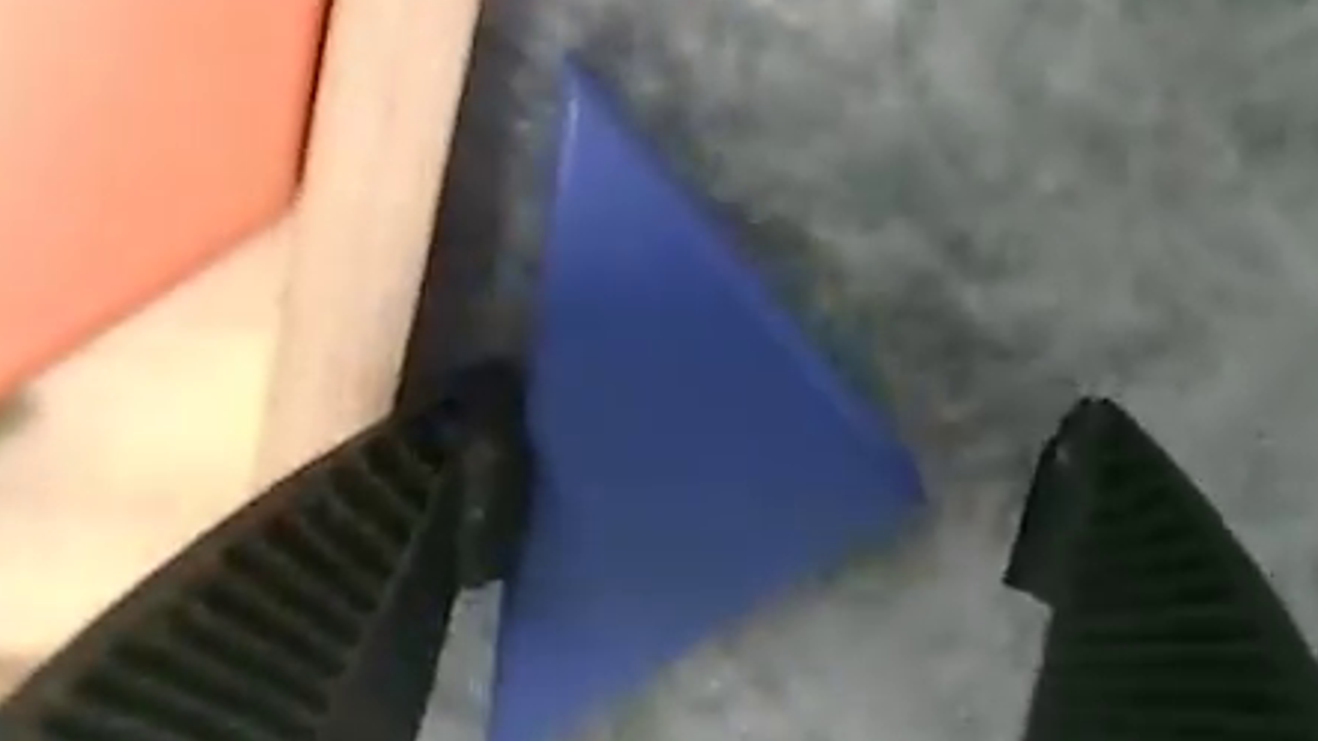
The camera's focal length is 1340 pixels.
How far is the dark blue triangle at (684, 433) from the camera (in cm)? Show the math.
True size: about 3.2 cm
Edge pixels: (525, 415), (912, 459)
Apparent size = sqrt((912 - 525)^2 + (459 - 415)^2) = 389 px
Distance from the camera = focal length * true size / apparent size = 1340 * 3.2 / 389 = 11.0 cm
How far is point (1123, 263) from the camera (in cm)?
11.6
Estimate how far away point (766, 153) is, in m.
0.11
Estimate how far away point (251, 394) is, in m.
0.12
